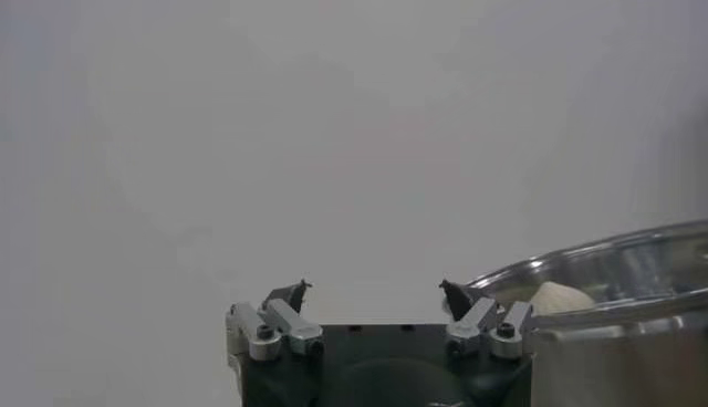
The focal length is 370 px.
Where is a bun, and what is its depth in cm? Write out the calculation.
Location: (559, 296)
Endpoints: (530, 300), (583, 292)
Span in pixels = √((583 - 530)² + (300 - 292)²) = 54 px
Real span ≈ 5.4 cm
Depth = focal length × real span / span in pixels = 370 × 5.4 / 54 = 37.0 cm
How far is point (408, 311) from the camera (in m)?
0.641
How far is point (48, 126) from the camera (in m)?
0.577
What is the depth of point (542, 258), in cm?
44.8
